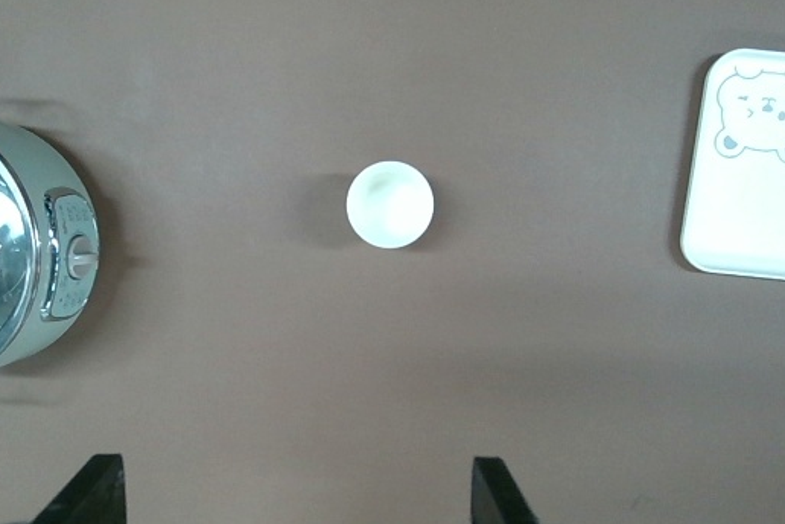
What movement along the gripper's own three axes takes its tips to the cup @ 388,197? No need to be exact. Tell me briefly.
Travel 2 in to the right, 4 in up and 16 in forward.

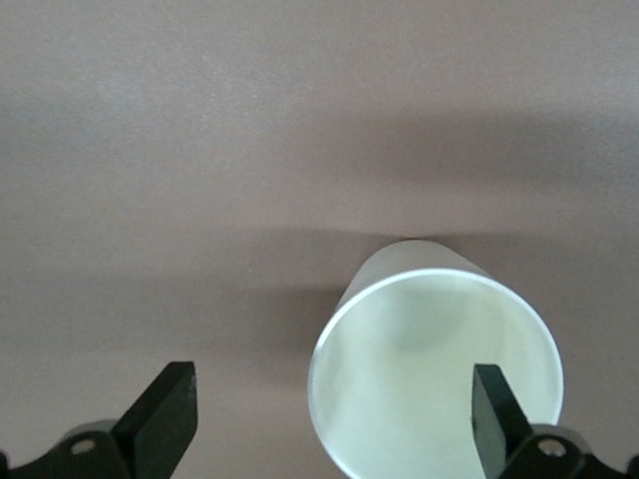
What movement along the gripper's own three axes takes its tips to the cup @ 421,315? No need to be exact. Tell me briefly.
Travel 1 in to the right, 0 in up and 3 in forward.

